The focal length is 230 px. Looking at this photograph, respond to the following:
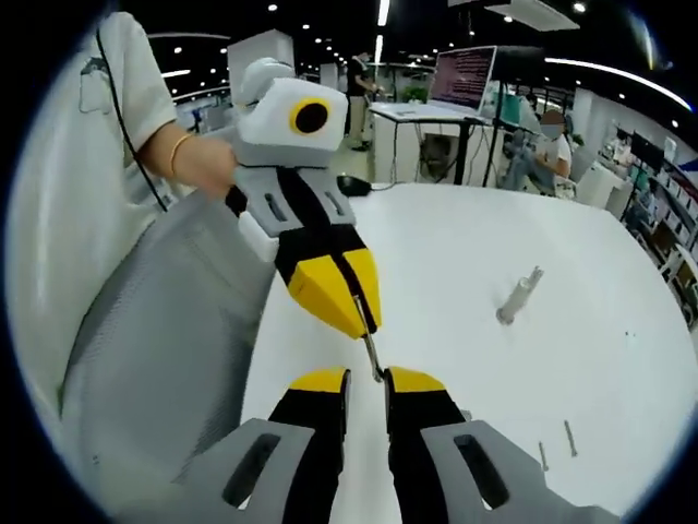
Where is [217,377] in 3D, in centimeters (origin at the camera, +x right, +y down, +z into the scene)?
(-18.0, 13.9, 22.5)

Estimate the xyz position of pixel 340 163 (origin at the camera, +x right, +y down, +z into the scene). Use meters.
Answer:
(-0.259, -1.342, 2.798)

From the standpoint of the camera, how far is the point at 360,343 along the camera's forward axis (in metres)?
0.237

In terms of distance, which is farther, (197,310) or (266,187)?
(197,310)

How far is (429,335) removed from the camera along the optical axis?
239mm

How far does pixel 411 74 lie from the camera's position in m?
3.529

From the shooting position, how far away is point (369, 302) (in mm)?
122

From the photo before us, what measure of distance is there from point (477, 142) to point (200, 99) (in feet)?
15.026

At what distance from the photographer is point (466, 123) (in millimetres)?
472

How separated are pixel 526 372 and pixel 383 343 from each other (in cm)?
17.1

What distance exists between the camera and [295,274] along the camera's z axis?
0.112 m

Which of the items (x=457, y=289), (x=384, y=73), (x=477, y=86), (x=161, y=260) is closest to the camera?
(x=161, y=260)

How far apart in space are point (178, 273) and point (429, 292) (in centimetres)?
30.9

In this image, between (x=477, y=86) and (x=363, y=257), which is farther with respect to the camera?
(x=477, y=86)

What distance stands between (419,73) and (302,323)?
5379 mm

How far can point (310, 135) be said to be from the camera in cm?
13.4

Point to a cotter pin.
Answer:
[370,341]

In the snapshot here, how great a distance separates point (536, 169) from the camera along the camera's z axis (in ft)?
4.727
